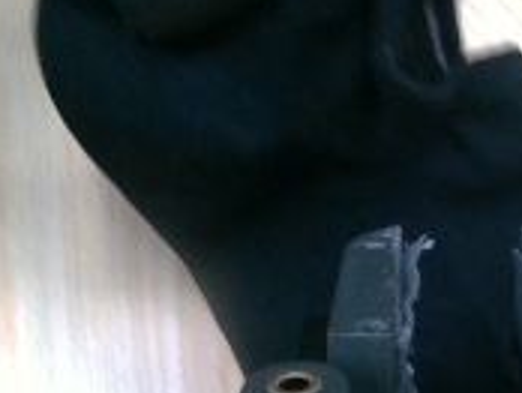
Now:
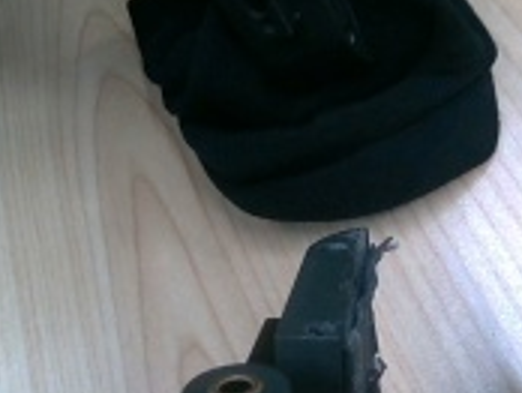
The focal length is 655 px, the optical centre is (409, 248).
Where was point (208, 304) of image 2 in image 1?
out of view
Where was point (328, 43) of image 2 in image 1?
moved
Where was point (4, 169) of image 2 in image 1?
[75, 327]
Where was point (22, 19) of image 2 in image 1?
hidden
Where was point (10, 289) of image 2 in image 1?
out of view
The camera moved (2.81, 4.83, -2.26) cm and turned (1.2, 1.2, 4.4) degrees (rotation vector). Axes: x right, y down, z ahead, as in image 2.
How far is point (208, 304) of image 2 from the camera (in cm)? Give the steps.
In image 1: out of view, so can't triangulate
Estimated depth ≈ 14.8 cm
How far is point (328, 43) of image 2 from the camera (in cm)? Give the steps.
In image 1: it moved, so can't triangulate
Estimated depth ≈ 14.0 cm
